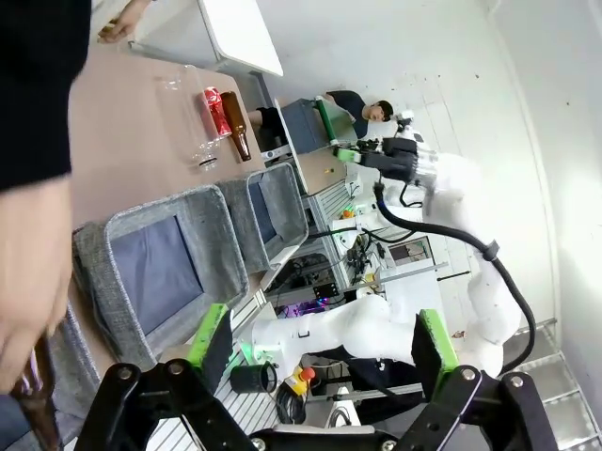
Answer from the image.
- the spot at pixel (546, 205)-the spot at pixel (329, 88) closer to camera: spot at pixel (546, 205)
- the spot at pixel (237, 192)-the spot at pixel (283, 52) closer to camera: spot at pixel (237, 192)
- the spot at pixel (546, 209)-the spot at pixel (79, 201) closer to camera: spot at pixel (79, 201)
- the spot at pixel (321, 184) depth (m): 2.22
